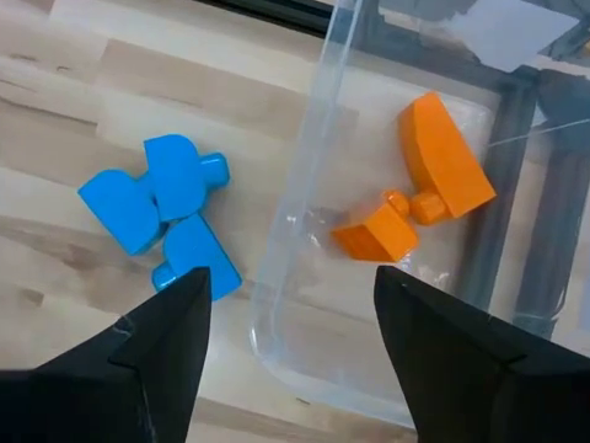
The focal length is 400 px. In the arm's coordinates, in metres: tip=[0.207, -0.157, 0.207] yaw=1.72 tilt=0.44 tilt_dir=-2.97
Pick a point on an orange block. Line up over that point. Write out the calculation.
Orange block: at (448, 176)
Where the gripper would land: (289, 272)
Offset right in the picture ≈ 0.127 m
Offset up in the picture ≈ 0.067 m
Picture right, in the arm's axes = (cos(yaw), sin(yaw)) = (cos(1.72), sin(1.72)) = (-0.149, 0.989)
Picture up, in the arm's axes = (-sin(yaw), cos(yaw)) = (-0.989, -0.149)
Move = offset right · picture right + offset up · picture up = 0.127 · (-0.149, 0.989) + 0.067 · (-0.989, -0.149) = (-0.085, 0.116) m
New position = tip + move = (0.207, -0.157) + (-0.085, 0.116) = (0.122, -0.041) m
Length of the move = √((-0.085)² + 0.116²) = 0.144 m
Already lined up (within 0.02 m)? 0.144 ≥ 0.02, so no
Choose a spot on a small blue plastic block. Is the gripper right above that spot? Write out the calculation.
Small blue plastic block: at (191, 245)
Where the gripper would land: (289, 272)
Offset right in the picture ≈ -0.068 m
Offset up in the picture ≈ 0.013 m
Picture right, in the arm's axes = (cos(yaw), sin(yaw)) = (cos(1.72), sin(1.72)) = (-0.149, 0.989)
Picture up, in the arm's axes = (-sin(yaw), cos(yaw)) = (-0.989, -0.149)
Move = offset right · picture right + offset up · picture up = -0.068 · (-0.149, 0.989) + 0.013 · (-0.989, -0.149) = (-0.003, -0.069) m
New position = tip + move = (0.207, -0.157) + (-0.003, -0.069) = (0.204, -0.226) m
Length of the move = √((-0.003)² + (-0.069)²) = 0.069 m
Lined up (within 0.02 m)? 0.069 ≥ 0.02, so no
